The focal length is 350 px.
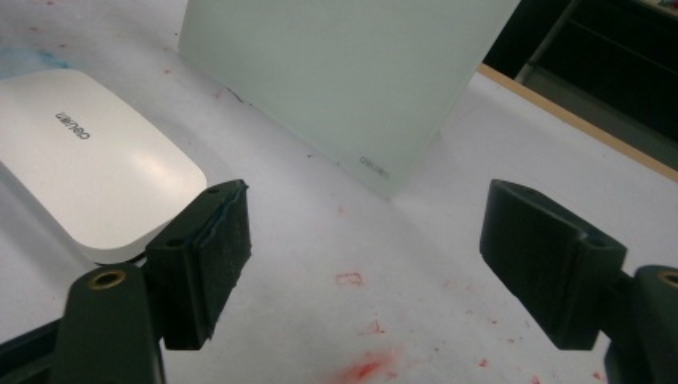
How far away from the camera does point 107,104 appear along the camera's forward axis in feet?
0.589

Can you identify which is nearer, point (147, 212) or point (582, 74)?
point (147, 212)

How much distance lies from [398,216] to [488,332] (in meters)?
0.081

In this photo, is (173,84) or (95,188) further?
(173,84)

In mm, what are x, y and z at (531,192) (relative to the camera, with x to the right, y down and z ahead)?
(52, 0, 92)

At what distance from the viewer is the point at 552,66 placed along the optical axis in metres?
1.449

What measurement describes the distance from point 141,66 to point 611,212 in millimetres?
395

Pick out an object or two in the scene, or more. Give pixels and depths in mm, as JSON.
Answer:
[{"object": "board", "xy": [344, 72], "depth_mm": 213}]

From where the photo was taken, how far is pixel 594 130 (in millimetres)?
418

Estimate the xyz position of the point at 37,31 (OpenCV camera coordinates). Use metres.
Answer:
(-0.218, -0.118, 0.251)

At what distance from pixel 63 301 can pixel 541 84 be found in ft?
5.797

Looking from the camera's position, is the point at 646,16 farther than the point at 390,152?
Yes

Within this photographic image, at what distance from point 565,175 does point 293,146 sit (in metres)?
0.248

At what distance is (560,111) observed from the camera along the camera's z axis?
1.395ft

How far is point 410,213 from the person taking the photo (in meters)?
0.225

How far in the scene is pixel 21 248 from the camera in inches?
5.79

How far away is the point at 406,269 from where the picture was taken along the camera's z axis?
194 millimetres

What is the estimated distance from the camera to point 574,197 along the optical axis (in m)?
0.292
